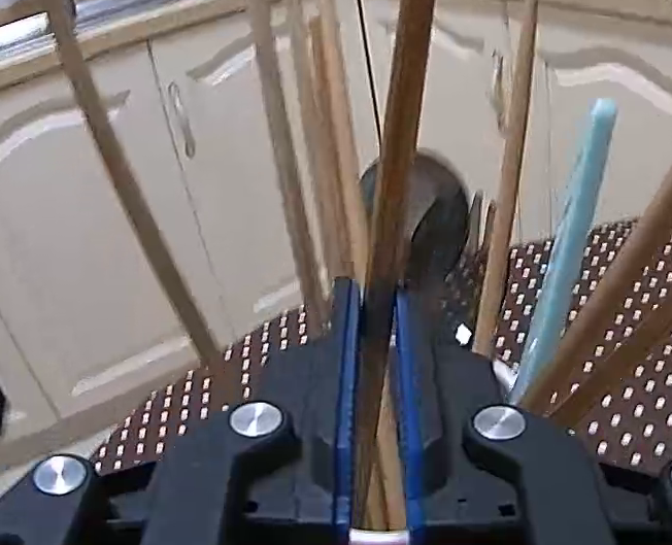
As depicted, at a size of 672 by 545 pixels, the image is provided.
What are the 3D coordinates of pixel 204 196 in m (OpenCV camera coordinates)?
(-0.253, -0.141, 1.200)

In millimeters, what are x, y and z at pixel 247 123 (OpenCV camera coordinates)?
(-170, -281, 1181)

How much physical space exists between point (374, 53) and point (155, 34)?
0.443 metres

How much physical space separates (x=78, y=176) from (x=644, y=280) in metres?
0.952

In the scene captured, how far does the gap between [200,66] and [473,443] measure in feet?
3.639

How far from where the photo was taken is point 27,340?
1.131m

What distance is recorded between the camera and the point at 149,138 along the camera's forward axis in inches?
42.95

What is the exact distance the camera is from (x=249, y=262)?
1.327 metres

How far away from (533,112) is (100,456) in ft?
2.690

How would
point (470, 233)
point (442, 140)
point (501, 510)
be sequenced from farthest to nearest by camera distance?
point (442, 140) → point (470, 233) → point (501, 510)

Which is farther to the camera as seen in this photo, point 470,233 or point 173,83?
point 173,83

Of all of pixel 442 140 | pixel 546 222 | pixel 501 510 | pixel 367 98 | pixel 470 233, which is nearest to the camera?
pixel 501 510

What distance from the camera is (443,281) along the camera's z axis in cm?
20.6

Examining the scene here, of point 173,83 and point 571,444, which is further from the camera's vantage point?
point 173,83

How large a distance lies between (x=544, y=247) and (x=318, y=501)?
37.4cm

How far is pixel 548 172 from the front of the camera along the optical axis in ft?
3.150

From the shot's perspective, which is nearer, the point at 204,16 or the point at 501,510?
the point at 501,510

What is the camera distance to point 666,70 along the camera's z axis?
2.246 feet

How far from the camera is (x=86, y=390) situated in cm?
124.9

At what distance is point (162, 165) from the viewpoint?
1125mm

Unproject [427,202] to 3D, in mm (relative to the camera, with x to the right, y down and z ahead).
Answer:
(29, -22, 201)

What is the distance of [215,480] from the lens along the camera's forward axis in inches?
2.95

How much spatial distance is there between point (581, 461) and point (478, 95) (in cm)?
101.8
